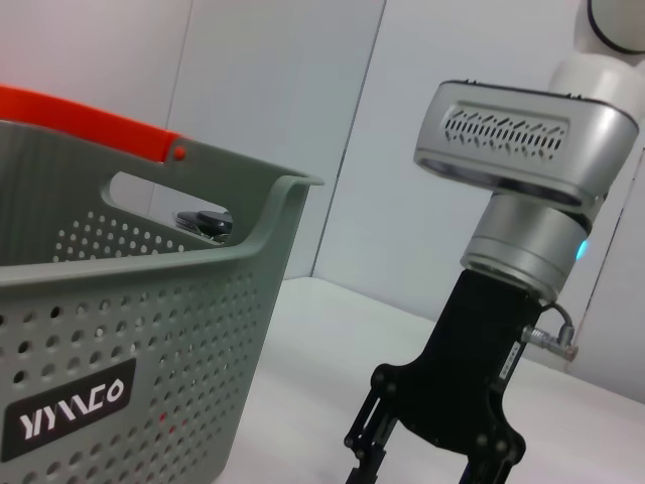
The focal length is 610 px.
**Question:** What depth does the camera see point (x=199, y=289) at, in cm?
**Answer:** Approximately 27.0 cm.

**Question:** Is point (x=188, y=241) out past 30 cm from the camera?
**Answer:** yes

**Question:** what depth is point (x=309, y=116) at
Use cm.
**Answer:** Roughly 81.2 cm from the viewpoint.

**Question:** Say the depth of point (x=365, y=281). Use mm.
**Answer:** 928 mm or so.

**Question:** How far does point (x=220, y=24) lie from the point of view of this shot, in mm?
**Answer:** Estimated at 613 mm.

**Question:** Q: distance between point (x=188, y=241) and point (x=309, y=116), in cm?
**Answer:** 43.5 cm or so.

